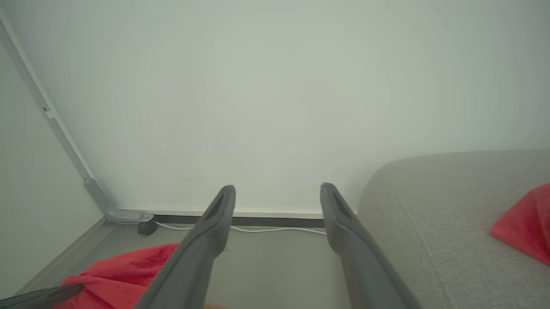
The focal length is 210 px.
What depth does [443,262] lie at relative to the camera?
226 millimetres

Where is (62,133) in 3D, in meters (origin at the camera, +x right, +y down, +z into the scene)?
(-0.728, -0.128, 0.708)

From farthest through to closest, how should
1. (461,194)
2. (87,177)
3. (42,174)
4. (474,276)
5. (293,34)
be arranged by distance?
(87,177)
(42,174)
(293,34)
(461,194)
(474,276)

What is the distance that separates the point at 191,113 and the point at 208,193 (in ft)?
0.97

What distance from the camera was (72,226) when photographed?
74.1 cm

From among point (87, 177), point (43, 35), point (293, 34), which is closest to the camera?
point (293, 34)

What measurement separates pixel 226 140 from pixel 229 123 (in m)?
0.06

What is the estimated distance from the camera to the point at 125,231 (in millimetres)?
880

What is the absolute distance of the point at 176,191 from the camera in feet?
2.63

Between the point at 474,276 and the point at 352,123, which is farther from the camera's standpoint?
the point at 352,123

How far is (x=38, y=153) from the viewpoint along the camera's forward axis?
2.092 ft

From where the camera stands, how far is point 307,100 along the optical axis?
54.8 centimetres

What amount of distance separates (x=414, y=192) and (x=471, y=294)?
0.558ft

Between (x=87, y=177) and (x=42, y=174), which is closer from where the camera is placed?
(x=42, y=174)

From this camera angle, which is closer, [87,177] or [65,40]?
[65,40]

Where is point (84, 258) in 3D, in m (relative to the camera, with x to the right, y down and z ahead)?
(-0.706, 0.331, 0.768)

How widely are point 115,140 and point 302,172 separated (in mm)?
639

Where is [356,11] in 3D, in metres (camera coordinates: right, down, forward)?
(0.174, -0.333, 0.434)

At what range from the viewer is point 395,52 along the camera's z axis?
1.506 ft

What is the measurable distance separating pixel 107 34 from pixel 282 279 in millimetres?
819

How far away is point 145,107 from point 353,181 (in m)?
0.67

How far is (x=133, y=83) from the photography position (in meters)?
0.60

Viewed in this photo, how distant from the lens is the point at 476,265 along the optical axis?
0.675 ft
